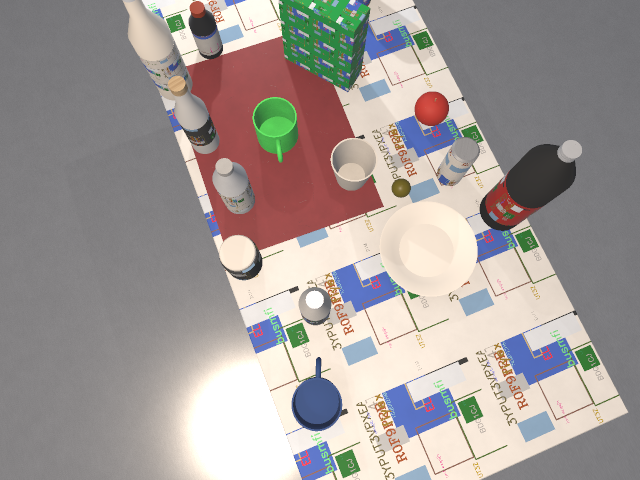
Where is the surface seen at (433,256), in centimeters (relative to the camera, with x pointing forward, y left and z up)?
(104.1, -23.0, -3.4)

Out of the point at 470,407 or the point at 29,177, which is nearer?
the point at 470,407

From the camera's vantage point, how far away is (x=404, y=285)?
100.8cm

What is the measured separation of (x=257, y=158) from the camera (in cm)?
109.5

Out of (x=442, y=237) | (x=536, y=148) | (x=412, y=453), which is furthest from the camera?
(x=442, y=237)

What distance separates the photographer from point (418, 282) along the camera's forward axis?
3.352ft

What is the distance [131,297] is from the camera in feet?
5.92

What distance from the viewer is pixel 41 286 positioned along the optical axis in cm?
181.4

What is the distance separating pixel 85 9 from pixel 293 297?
1.75 m

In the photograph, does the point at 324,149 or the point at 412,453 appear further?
the point at 324,149

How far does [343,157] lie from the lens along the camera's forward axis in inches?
41.70

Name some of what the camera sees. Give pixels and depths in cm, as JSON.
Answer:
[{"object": "bottle", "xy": [193, 117], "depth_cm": 95.2}, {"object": "can", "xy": [458, 161], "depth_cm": 95.8}]

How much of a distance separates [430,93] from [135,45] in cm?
58.5

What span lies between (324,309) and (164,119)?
137.4 cm

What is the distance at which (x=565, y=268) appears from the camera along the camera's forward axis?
1832 millimetres

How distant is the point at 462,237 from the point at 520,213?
134mm

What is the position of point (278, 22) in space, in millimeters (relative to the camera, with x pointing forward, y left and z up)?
(1176, 95, 499)

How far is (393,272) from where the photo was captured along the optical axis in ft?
3.34
